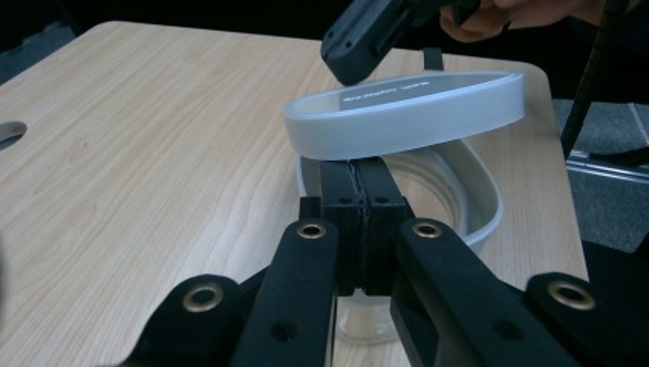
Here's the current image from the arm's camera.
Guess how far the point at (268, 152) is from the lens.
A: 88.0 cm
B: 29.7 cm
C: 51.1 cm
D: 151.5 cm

B

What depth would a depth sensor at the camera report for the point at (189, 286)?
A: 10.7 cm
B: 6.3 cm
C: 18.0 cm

B

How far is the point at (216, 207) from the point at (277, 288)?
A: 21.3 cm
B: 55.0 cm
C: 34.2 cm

A

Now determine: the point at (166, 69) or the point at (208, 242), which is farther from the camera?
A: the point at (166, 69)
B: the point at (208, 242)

A

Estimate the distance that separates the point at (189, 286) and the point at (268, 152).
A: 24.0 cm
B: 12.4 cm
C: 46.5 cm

A

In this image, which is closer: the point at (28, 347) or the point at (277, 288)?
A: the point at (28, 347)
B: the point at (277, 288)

B

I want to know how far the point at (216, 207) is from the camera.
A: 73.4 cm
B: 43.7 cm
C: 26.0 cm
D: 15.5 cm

C

